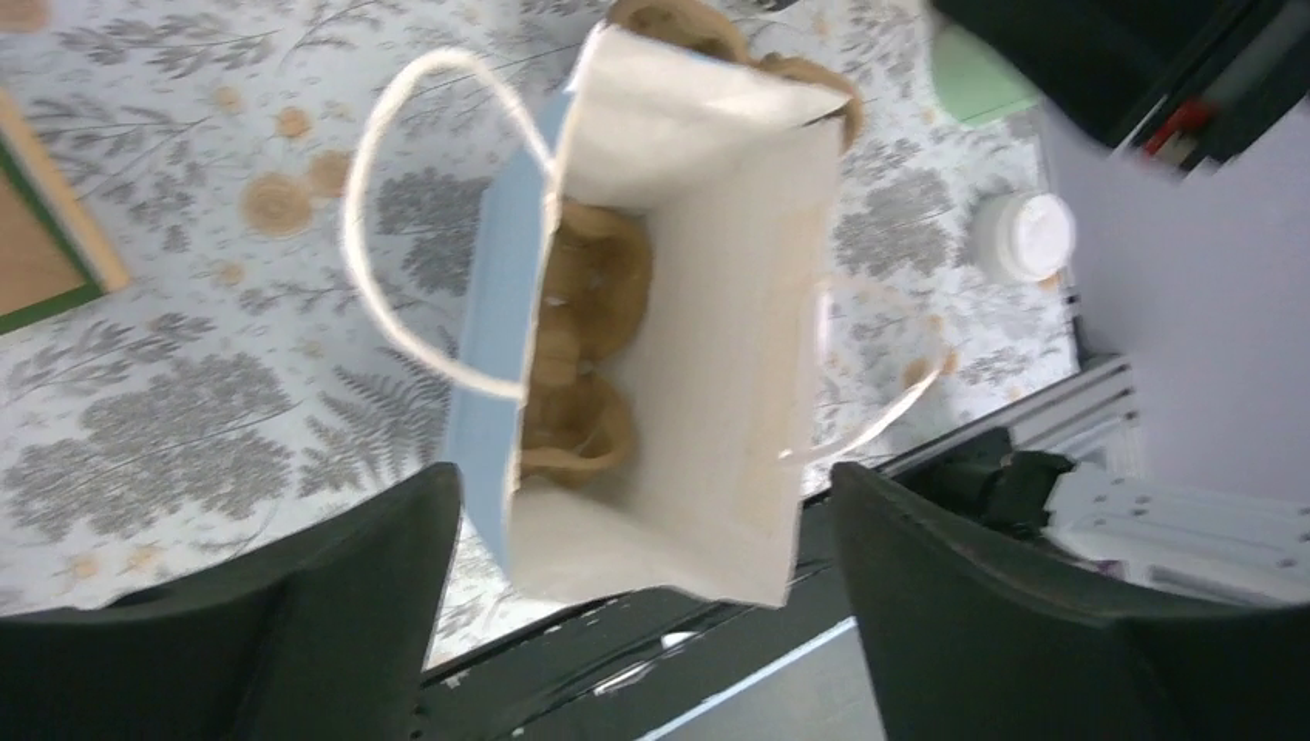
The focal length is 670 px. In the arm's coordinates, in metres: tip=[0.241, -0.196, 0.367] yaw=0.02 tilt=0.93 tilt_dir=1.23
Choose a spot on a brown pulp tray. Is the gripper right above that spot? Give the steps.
Brown pulp tray: at (584, 348)
Going straight down, the gripper lands at: (441, 391)
Gap right in the picture ≈ 0.096 m
Gap up in the picture ≈ 0.032 m
Picture right, in the arm's axes = (cos(yaw), sin(yaw)) = (cos(0.02), sin(0.02)) = (1.000, 0.020)
Picture up, in the arm's axes = (-sin(yaw), cos(yaw)) = (-0.020, 1.000)
Move = gap right × picture right + gap up × picture up = 0.096 × (1.000, 0.020) + 0.032 × (-0.020, 1.000) = (0.095, 0.034) m
Target = tip + move = (0.241, -0.196) + (0.095, 0.034) = (0.336, -0.162) m
Distance to move = √(0.095² + 0.034²) = 0.101 m
Lined up (within 0.02 m)? 0.101 ≥ 0.02, so no
